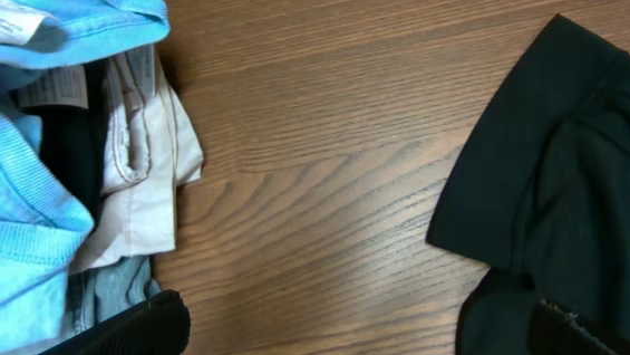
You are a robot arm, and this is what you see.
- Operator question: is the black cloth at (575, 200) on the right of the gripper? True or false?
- True.
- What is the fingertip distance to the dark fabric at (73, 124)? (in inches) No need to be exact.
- 8 inches.
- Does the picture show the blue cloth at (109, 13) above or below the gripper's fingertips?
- Above.
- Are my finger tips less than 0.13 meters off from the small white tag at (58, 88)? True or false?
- False.
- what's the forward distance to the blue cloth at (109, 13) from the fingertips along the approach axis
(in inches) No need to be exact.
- 6 inches.
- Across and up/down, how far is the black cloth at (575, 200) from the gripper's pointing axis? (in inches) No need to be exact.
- Right 6 inches, down 2 inches.
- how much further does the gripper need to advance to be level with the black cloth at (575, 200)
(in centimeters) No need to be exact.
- 17 centimeters.
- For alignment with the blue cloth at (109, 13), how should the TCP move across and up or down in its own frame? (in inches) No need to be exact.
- Left 5 inches, up 3 inches.
